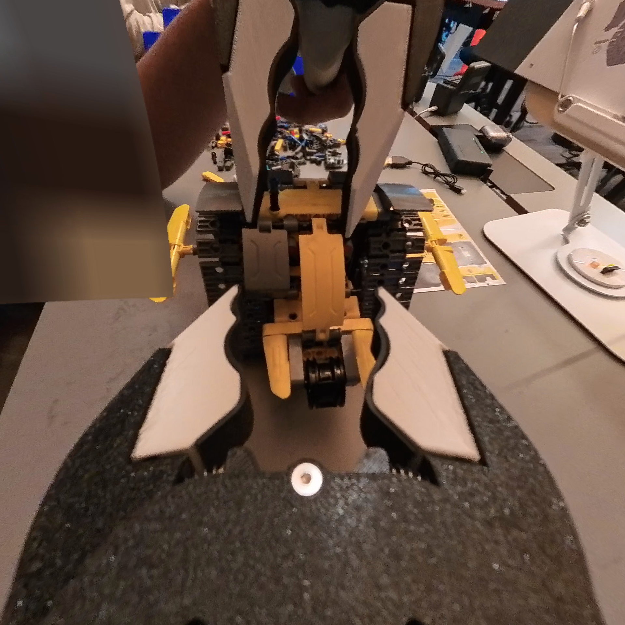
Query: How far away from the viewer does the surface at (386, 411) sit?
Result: 70 millimetres
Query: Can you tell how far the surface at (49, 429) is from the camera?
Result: 187 millimetres
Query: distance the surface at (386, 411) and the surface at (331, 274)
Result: 86 millimetres
